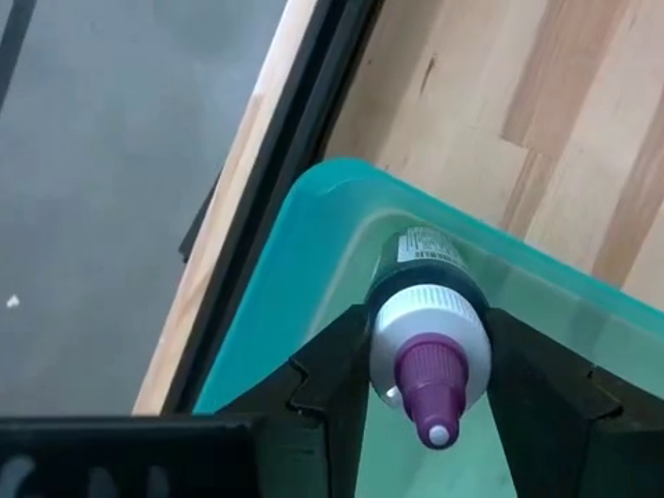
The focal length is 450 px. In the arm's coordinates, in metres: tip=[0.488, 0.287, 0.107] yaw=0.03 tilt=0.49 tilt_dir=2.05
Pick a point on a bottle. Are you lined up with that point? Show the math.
Bottle: pixel (426, 302)
Going straight down, the gripper lands at: (436, 330)
Offset right in the picture ≈ 0.000 m
Offset up in the picture ≈ 0.007 m
Picture right, in the arm's axes = (cos(yaw), sin(yaw)) = (cos(0.03), sin(0.03)) = (1.000, 0.030)
Picture up, in the arm's axes = (-sin(yaw), cos(yaw)) = (-0.030, 1.000)
Move = offset right · picture right + offset up · picture up = 0.000 · (1.000, 0.030) + 0.007 · (-0.030, 1.000) = (0.000, 0.007) m
New position = tip + move = (0.488, 0.287) + (0.000, 0.007) = (0.488, 0.294) m
Distance to move = √(0.000² + 0.007²) = 0.007 m
Lined up (within 0.02 m)? 0.007 < 0.02, so yes
